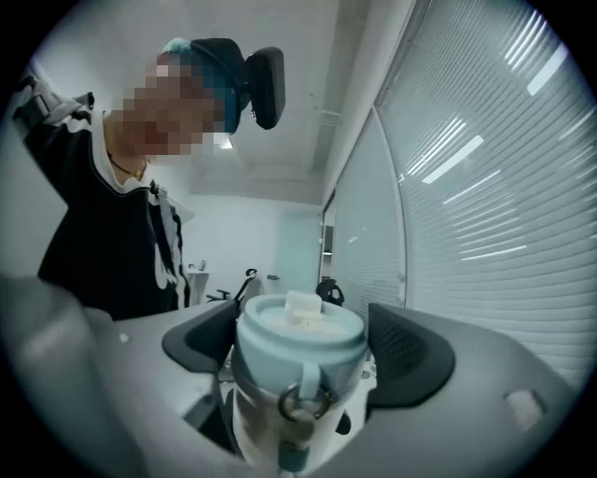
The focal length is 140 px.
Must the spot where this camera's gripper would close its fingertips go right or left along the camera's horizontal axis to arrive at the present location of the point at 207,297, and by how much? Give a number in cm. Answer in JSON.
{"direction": "left", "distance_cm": 164.3}

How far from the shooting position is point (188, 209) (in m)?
2.63

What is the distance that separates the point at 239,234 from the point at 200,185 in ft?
5.53

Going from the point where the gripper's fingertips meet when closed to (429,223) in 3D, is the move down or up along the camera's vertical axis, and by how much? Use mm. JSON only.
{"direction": "up", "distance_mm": 104}

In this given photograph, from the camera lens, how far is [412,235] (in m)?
0.49

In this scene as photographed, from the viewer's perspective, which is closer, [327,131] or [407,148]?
[407,148]

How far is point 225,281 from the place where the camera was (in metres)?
2.34

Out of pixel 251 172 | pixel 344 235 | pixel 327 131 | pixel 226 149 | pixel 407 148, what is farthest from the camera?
pixel 251 172

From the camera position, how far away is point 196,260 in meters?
2.40

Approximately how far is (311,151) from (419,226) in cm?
250.9

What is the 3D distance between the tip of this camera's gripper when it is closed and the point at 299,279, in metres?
2.39

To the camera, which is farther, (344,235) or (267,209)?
(267,209)

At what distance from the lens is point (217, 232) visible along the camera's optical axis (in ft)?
8.35

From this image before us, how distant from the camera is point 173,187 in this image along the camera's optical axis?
7.644 ft

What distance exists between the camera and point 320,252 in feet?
8.26

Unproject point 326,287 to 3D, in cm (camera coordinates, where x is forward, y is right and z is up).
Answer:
(85.3, 15.6, -30.9)

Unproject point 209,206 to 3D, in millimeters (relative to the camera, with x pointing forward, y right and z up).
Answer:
(2665, -1942, 657)

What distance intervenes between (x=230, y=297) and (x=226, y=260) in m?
0.67

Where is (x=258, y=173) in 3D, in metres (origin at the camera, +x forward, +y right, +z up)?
(2.905, -0.934, 1.427)

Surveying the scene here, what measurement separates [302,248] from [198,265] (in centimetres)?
205.7

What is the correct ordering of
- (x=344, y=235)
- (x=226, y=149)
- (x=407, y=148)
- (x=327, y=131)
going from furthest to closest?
(x=226, y=149) > (x=327, y=131) > (x=344, y=235) > (x=407, y=148)

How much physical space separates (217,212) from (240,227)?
2.077 ft

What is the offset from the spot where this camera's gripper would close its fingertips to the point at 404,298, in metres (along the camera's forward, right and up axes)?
(0.356, 0.414, -0.186)

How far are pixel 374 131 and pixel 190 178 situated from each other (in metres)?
3.83

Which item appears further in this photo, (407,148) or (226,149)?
(226,149)

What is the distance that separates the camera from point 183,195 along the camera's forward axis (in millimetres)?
2655

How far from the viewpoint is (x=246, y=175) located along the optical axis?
2880mm
